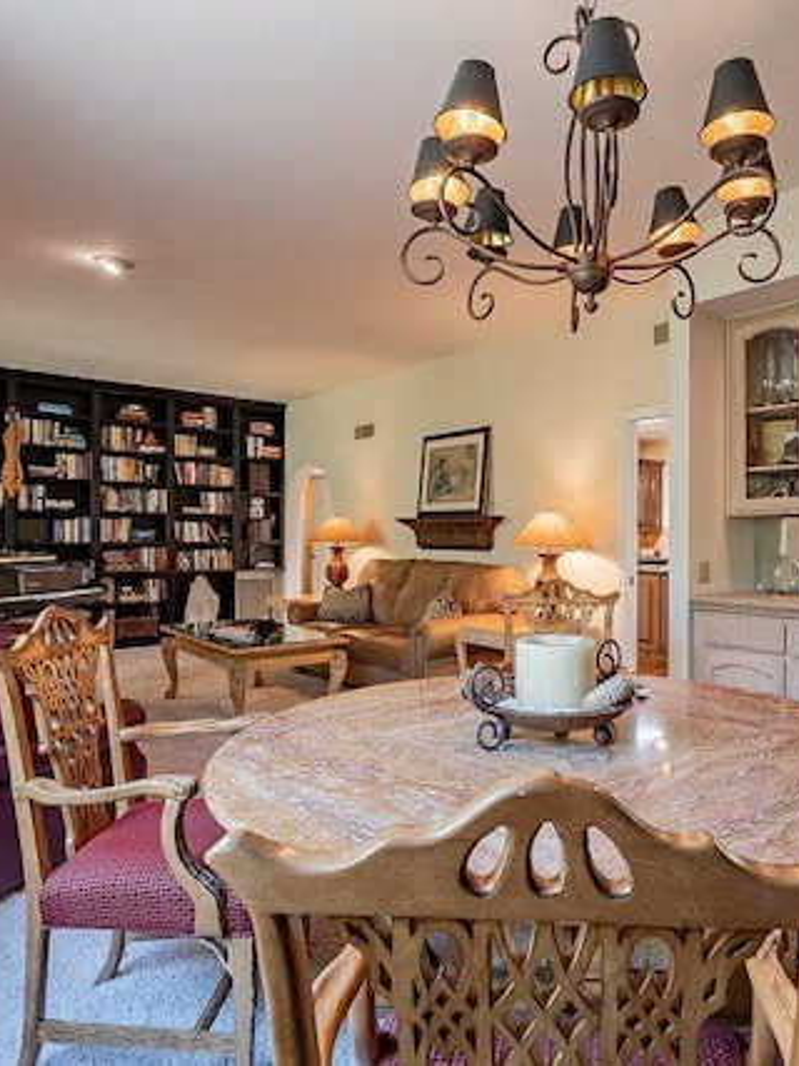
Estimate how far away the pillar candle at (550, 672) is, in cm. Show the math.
Opposite edges: (513, 672), (596, 672)
Actual span ≈ 15.7 cm
Apparent span = 596 − 513 = 83 px
Focal length ≈ 810 px
Depth = focal length × actual span / apparent span = 810 × 15.7 / 83 = 153.2 cm
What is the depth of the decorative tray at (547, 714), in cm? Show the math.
Opposite edges: (461, 694), (642, 687)
Actual span ≈ 33.7 cm
Apparent span = √((642 − 461)² + (694 − 687)²) = 181 px
Depth = focal length × actual span / apparent span = 810 × 33.7 / 181 = 150.8 cm
